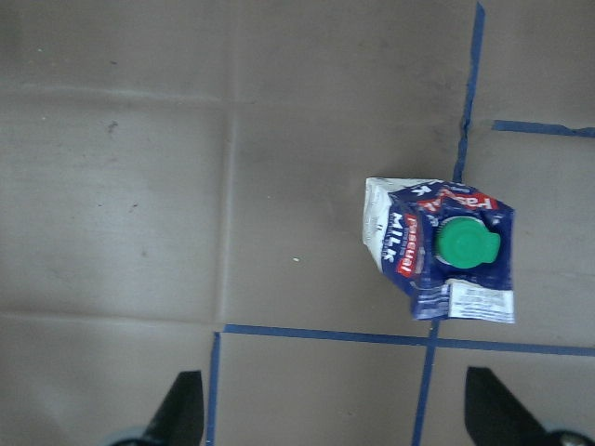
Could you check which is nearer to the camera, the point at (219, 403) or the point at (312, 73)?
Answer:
the point at (312, 73)
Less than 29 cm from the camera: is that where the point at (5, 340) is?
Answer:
nope
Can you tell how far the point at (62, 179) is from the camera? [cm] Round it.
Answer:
44 cm
